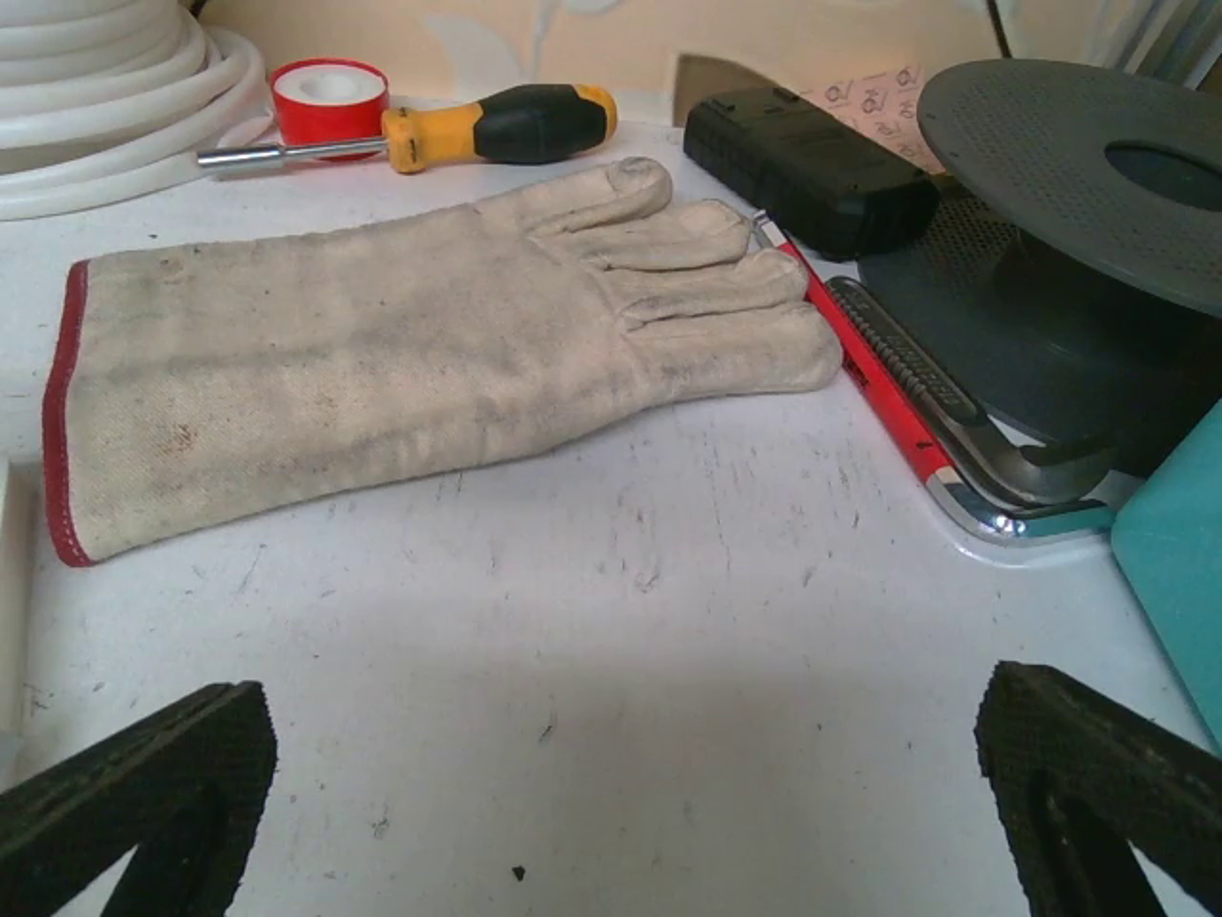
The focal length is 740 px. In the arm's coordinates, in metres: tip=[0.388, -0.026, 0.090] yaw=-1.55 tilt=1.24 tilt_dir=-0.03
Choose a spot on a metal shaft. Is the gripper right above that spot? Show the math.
Metal shaft: at (273, 153)
Spot straight below the gripper: (557, 879)
Offset right in the picture ≈ -0.137 m
Offset up in the picture ≈ 0.262 m
Picture right, in the arm's axes = (cos(yaw), sin(yaw)) = (cos(-1.55), sin(-1.55)) = (0.021, -1.000)
Picture up, in the arm's axes = (-sin(yaw), cos(yaw)) = (1.000, 0.021)
Move = offset right · picture right + offset up · picture up = -0.137 · (0.021, -1.000) + 0.262 · (1.000, 0.021) = (0.259, 0.143) m
New position = tip + move = (0.388, -0.026) + (0.259, 0.143) = (0.647, 0.117) m
Length of the move = √(0.259² + 0.143²) = 0.296 m
Lined up (within 0.02 m)? 0.296 ≥ 0.02, so no
